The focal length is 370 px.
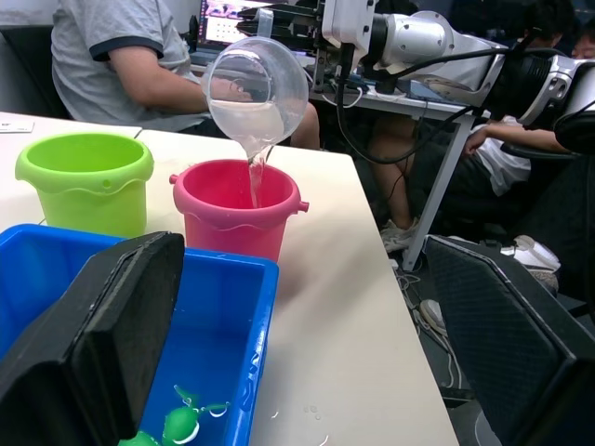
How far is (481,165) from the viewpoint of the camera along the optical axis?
1.231m

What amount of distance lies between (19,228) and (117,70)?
2.342ft

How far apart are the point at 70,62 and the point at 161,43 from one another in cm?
22.7

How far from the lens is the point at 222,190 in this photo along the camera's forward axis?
384 mm

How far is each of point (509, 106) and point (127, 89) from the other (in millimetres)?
814

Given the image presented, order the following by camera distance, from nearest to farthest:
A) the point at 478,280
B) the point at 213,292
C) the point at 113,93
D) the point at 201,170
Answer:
the point at 478,280 < the point at 213,292 < the point at 201,170 < the point at 113,93

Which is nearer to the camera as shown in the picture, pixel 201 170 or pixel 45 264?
pixel 45 264

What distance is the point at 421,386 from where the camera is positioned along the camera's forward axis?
299mm

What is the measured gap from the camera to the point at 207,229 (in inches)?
12.58

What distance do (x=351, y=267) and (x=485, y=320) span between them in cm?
35.8

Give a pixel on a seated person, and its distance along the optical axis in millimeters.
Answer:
[119, 55], 830 millimeters

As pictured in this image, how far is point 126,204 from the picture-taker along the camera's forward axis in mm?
354

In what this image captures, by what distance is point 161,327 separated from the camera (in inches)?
3.17

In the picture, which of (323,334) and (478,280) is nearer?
(478,280)

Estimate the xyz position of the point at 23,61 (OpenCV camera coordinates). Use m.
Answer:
(-0.630, -0.380, 0.859)

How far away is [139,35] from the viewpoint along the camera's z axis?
0.823 meters

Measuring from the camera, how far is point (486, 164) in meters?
1.226

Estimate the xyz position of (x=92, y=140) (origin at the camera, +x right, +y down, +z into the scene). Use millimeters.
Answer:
(-219, -90, 403)
